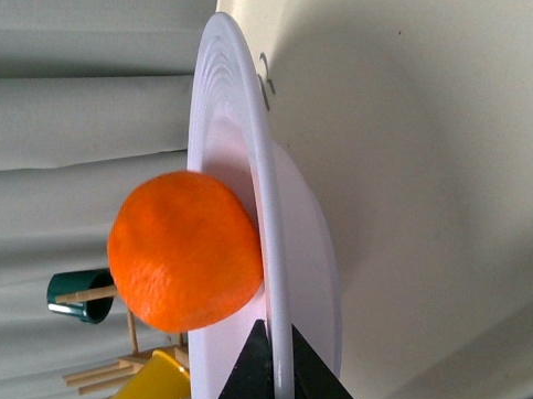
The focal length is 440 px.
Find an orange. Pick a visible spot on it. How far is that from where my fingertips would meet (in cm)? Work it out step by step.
Where the fingertips would meet: pixel (258, 332), depth ≈ 10.0 cm
Orange: pixel (183, 249), depth ≈ 15.5 cm
Forward = object depth - fingertip depth = 15.5 - 10.0 = 5.5 cm
Right of the fingertips ≈ -2.2 cm
Down from the fingertips ≈ -1.7 cm
Distance = √(forward² + right² + down²) = √(5.5² + (-2.2)² + (-1.7)²) = 6.2 cm
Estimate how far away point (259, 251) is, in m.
0.164
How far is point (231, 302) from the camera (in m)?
0.163
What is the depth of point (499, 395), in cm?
12.1
